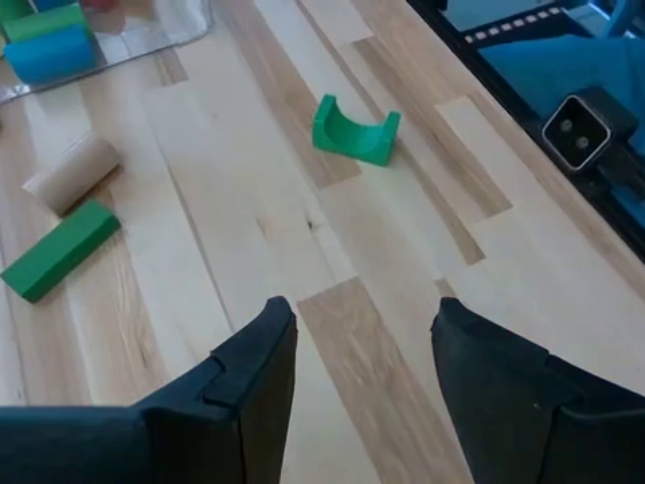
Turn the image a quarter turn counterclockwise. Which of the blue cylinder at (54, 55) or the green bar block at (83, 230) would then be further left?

the blue cylinder

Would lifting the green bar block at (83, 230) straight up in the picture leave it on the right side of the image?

no

